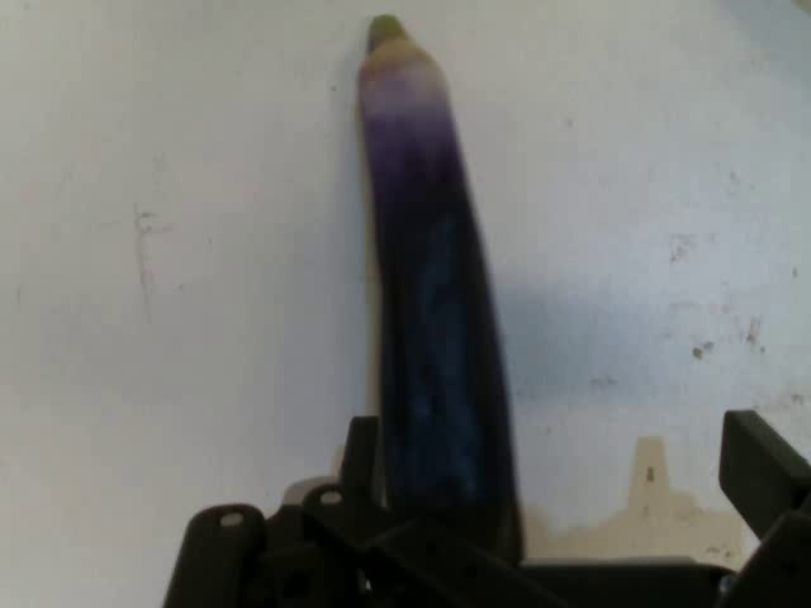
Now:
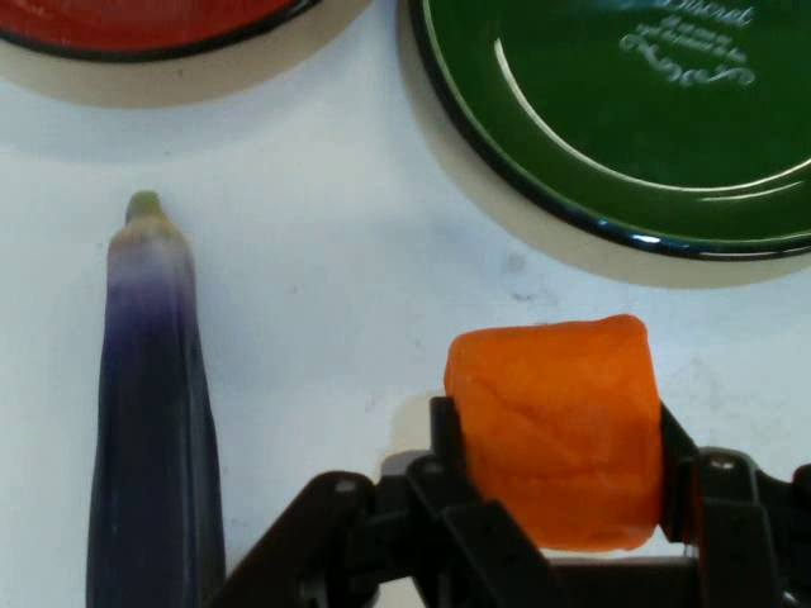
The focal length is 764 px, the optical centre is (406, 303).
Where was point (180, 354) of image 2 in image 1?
[462, 190]
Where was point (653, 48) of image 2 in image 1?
out of view
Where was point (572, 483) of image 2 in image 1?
out of view
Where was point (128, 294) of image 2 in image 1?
[394, 125]
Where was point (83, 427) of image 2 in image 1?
[336, 292]
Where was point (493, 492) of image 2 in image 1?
out of view
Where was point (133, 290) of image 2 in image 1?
[399, 121]
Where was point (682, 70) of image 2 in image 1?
out of view
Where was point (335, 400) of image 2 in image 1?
[632, 245]
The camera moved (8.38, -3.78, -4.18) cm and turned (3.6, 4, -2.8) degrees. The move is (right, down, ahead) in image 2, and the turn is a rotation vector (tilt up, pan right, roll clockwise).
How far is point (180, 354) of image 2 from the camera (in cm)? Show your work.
Same point in image 1: (462, 190)
Lens distortion: small
With the camera's turn undone = (462, 190) rotated by (-3.6, -4, 2.8) degrees = (413, 240)
Parallax in x = 413 - 180 = 233 px
Pixels from centre = 413 - 406 = 7 px
Depth = (focal length · move right - pixels from centre · move ahead) / parallax = (764 · 8.38 - 7 · (-4.18)) / 233 = (6402.32 - (-29.26)) / 233 = 6431.58 / 233 = 27.6 cm
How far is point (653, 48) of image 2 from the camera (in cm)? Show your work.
Same point in image 1: out of view, so can't triangulate
Estimated depth ≈ 31.0 cm
